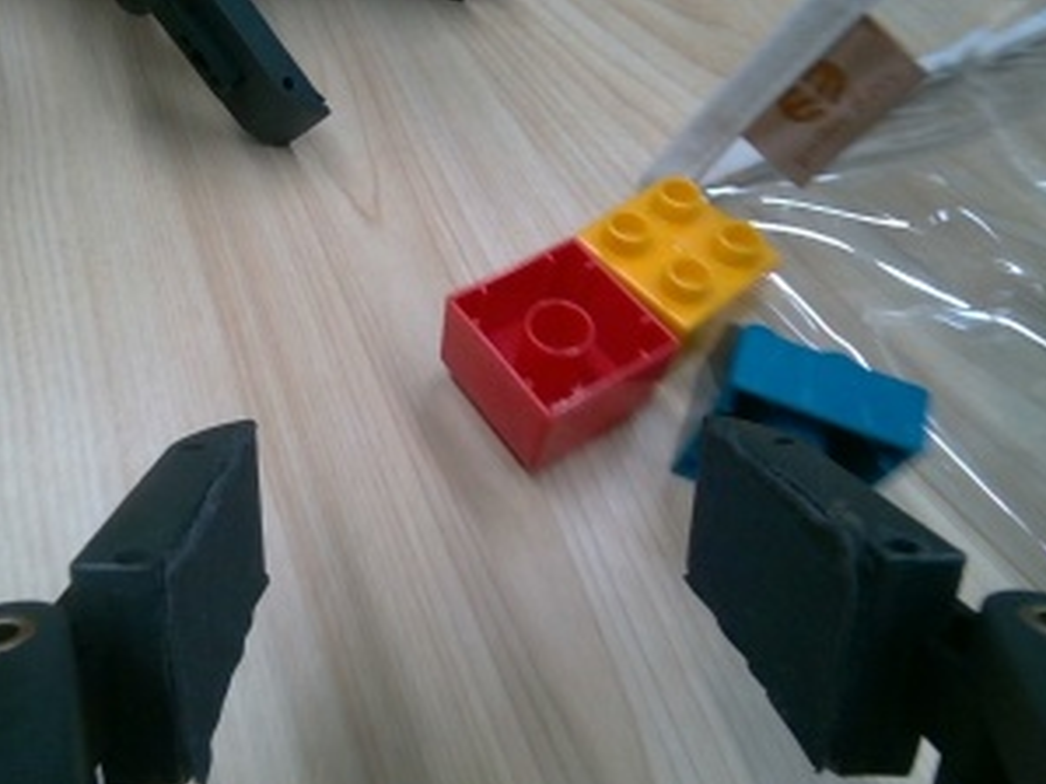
If the red toy brick at <557, 351> were moved halfway toward the small blue brick at <785, 386>, would it then be left of the small blue brick at <785, 386> in the camera's view?
1. no
2. yes

2

Going straight to the red toy brick at <557, 351> from the small blue brick at <785, 386>, does the wrist move toward the image's left or right side?
1. left
2. right

1

